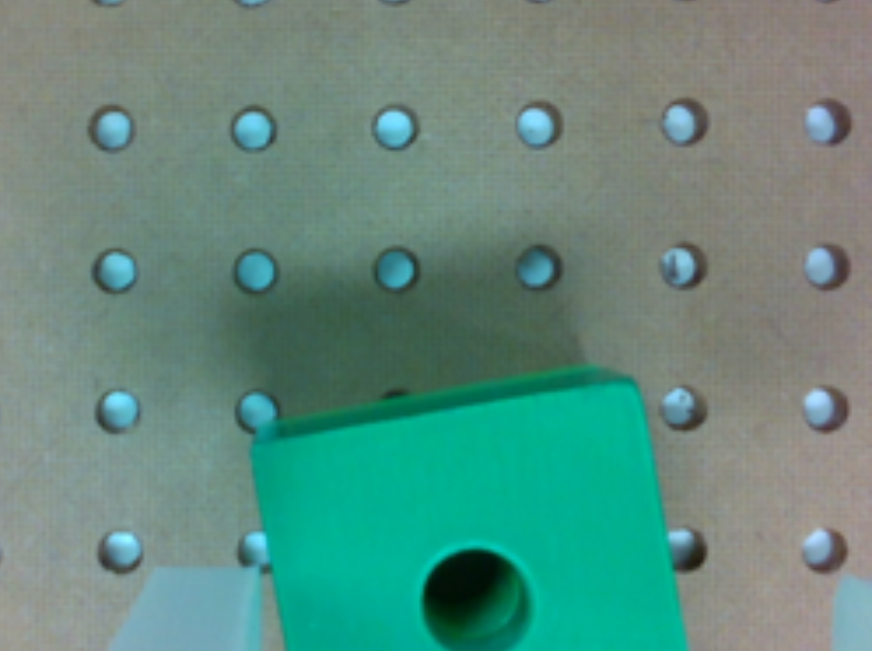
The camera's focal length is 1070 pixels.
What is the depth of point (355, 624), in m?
0.159
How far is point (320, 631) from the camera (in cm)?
15.9
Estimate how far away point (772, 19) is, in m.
0.186
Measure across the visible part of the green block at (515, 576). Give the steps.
True span ≈ 5.7 cm
Opposite edges: (282, 615), (665, 551)
Apparent span = √((665 − 282)² + (615 − 551)²) = 388 px
